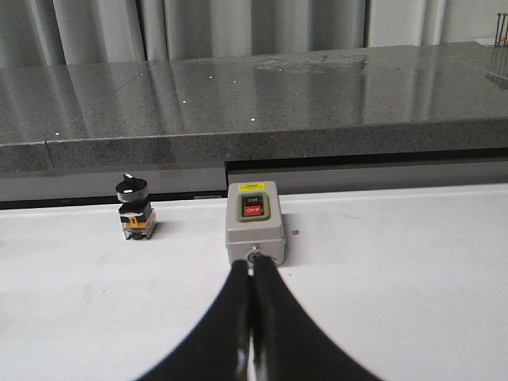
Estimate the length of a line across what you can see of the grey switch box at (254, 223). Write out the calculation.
True size ≈ 5.6 cm
Opposite edges: (225, 223), (282, 223)
Size in the image = 282 - 225 = 57 px
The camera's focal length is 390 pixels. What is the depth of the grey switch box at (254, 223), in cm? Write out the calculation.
Depth = focal length × true size / size in the image = 390 × 5.6 / 57 = 38.3 cm
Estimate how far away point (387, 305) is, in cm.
34.3
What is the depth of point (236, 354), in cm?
6.7
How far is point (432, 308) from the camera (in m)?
0.34
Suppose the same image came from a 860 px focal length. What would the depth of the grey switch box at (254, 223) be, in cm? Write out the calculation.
Depth = focal length × true size / size in the image = 860 × 5.6 / 57 = 84.5 cm
